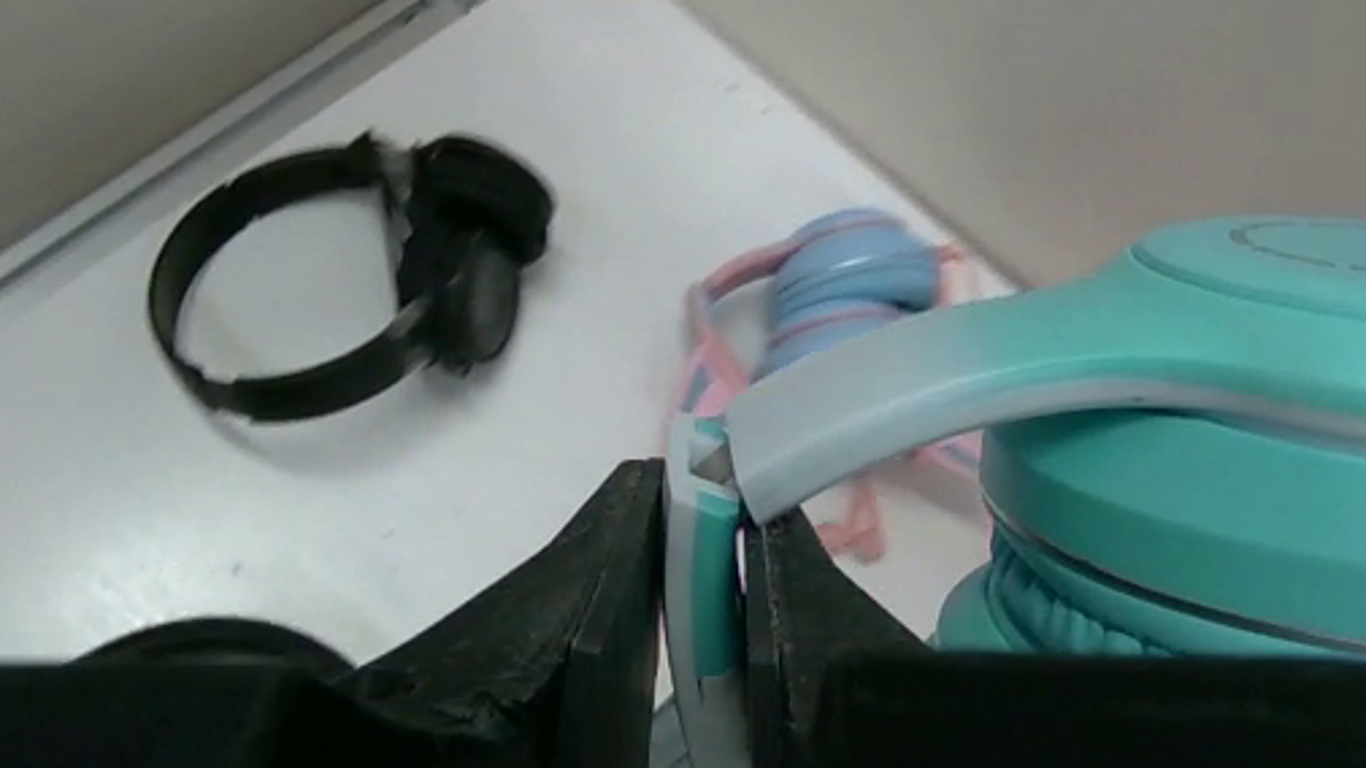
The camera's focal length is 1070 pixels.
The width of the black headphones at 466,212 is 17.7 cm.
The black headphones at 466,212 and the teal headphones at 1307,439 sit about 42.3 cm from each other.
